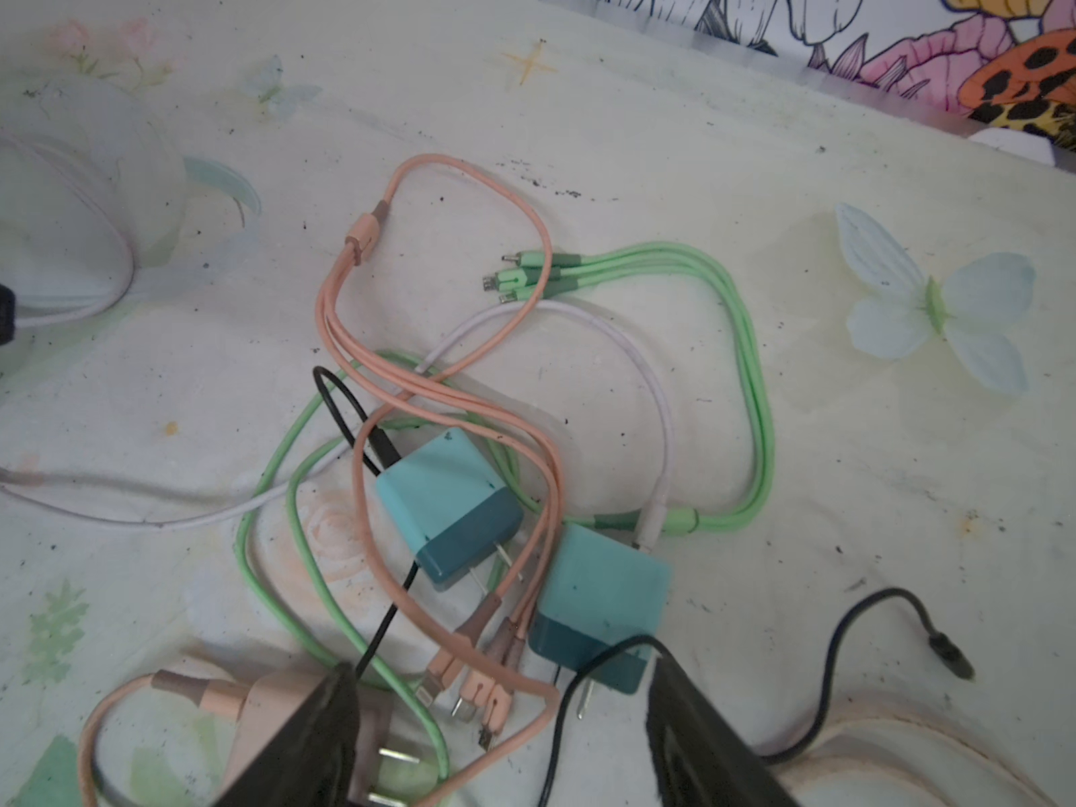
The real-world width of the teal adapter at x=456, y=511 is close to 0.040 m.
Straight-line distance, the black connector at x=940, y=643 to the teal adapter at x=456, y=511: 0.194 m.
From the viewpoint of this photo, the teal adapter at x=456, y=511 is 0.164 m away.
